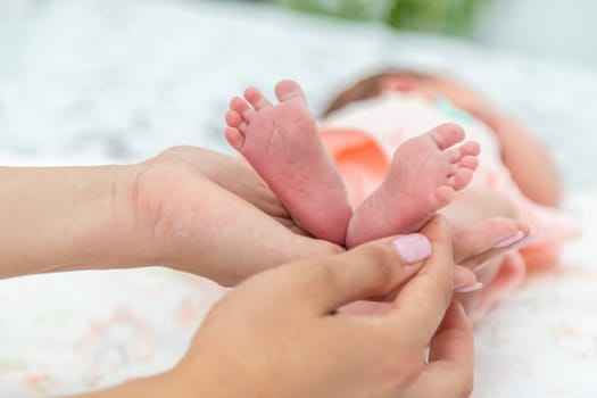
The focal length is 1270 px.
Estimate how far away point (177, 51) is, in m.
1.383
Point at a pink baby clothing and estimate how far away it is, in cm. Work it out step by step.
Location: (419, 116)
Opposite edges: (343, 107), (557, 255)
Size in pixels = sqrt((557 - 343)^2 + (255 - 107)^2) = 260 px
Actual size ≈ 20.0 cm
Depth = focal length * actual size / size in pixels = 1270 * 20.0 / 260 = 97.7 cm
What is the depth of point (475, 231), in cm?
75.5
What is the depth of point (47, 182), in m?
0.752
